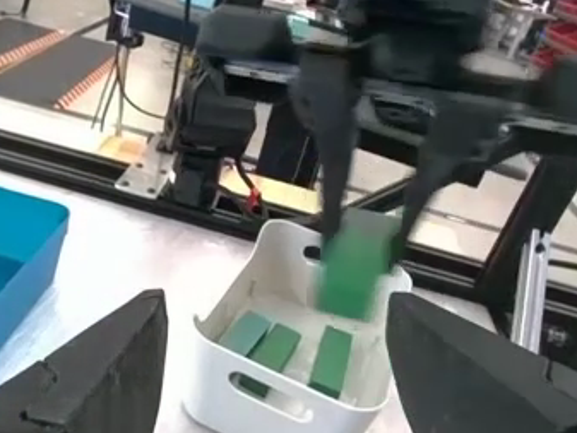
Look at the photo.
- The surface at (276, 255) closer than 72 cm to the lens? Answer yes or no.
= Yes
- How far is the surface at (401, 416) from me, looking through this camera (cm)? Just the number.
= 46.2
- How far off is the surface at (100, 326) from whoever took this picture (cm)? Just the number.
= 8.4
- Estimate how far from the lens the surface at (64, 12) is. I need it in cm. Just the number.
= 407.5
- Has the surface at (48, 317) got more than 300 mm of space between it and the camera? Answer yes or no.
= Yes
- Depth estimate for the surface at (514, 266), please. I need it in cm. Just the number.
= 61.9
